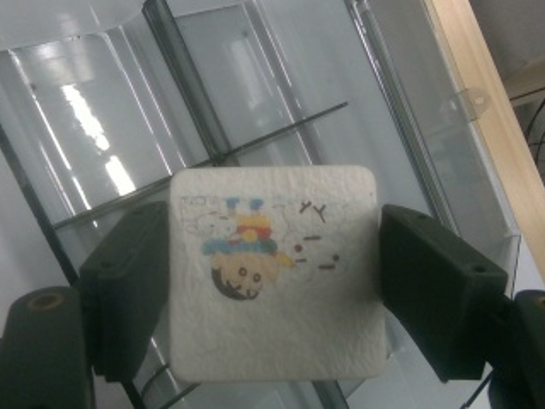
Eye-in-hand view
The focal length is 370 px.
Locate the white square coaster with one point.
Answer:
(275,273)
